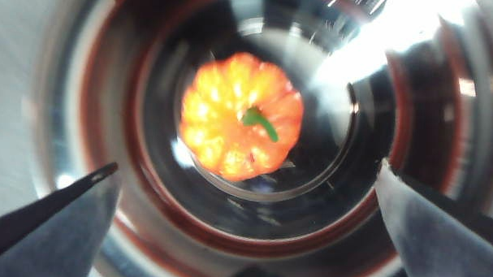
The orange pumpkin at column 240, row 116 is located 7.5 cm from the end effector's fingertips.
